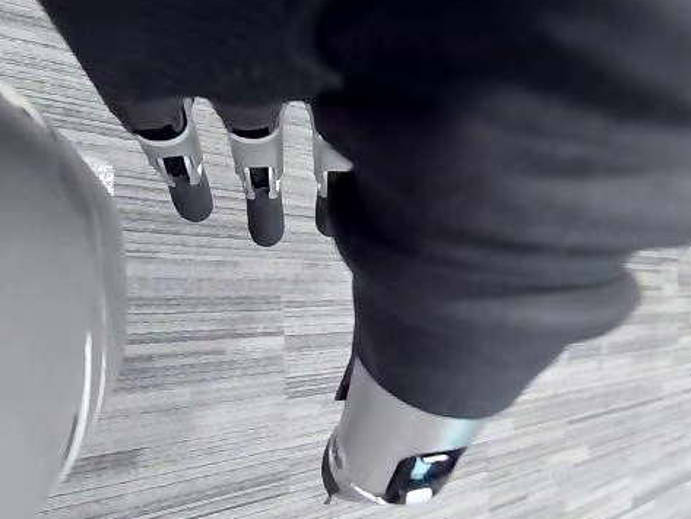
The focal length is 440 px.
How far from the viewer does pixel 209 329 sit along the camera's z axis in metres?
0.574

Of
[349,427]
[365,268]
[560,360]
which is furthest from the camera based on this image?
[560,360]

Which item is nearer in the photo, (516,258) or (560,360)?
(516,258)

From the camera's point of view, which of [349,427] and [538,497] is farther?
[538,497]

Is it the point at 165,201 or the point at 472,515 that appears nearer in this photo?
the point at 165,201

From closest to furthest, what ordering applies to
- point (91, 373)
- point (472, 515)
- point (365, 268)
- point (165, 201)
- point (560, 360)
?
point (365, 268), point (91, 373), point (165, 201), point (472, 515), point (560, 360)

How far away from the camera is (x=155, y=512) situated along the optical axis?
51.3 centimetres

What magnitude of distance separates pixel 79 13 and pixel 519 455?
1.067 m

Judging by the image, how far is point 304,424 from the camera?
2.127 feet

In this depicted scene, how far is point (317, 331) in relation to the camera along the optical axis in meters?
0.674

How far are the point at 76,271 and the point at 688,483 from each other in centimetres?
191.0

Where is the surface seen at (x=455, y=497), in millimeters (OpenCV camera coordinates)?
(209, 456, 826)

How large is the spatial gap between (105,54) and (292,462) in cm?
64.9

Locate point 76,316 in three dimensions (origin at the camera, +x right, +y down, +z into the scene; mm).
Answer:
(-99, 21, 155)

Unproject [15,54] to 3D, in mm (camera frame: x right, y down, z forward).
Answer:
(-363, -224, 482)

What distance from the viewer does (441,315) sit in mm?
84

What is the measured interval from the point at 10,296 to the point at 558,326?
5.80 inches

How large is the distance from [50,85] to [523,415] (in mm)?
1006

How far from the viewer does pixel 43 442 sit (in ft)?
0.484

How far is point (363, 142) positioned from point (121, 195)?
53.7cm

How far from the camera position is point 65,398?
15.4 cm

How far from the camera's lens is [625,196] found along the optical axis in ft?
0.219

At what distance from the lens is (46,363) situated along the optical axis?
5.60 inches
